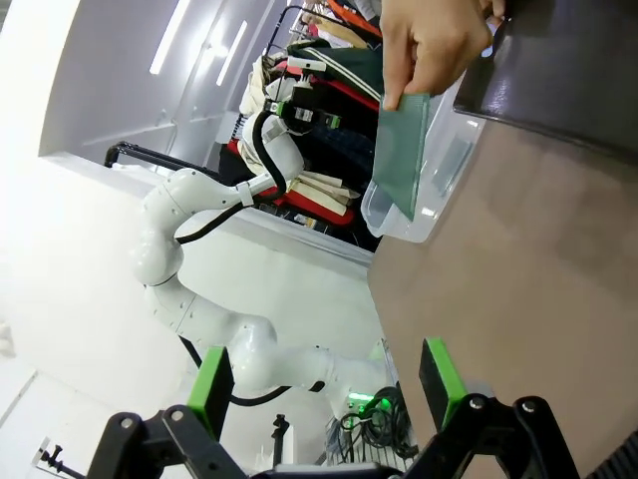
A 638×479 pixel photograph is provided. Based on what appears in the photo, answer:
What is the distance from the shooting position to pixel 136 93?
8.539 feet

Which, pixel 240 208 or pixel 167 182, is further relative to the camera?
pixel 240 208

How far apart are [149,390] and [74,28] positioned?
2.46 m

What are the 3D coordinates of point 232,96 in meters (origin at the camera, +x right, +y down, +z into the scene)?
(-1.563, -2.706, 5.957)

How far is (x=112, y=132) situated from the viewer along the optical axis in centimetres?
248.4

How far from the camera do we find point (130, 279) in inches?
77.03

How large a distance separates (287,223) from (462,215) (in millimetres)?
1745

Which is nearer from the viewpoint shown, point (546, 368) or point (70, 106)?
point (546, 368)

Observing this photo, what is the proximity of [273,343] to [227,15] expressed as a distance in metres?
4.39

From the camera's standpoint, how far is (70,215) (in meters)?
1.79

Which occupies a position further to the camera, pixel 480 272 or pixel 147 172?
pixel 147 172

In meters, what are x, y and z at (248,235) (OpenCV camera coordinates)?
(-0.385, -0.066, 1.924)

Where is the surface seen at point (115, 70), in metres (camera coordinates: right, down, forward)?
(-1.481, -1.279, 2.090)

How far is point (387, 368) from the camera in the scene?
88.2cm

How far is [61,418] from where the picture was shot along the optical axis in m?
2.09

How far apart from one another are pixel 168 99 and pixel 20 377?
3105mm

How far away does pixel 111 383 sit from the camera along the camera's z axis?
2314 mm

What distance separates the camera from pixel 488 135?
56.2 centimetres

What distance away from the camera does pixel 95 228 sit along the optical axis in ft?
5.99

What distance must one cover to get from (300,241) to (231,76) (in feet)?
14.72

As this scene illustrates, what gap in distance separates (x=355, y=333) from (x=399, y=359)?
1500 mm

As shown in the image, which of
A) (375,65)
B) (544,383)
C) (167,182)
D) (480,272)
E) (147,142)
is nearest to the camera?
(544,383)

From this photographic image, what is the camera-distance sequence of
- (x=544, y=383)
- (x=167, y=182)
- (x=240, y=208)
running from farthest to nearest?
(x=240, y=208), (x=167, y=182), (x=544, y=383)
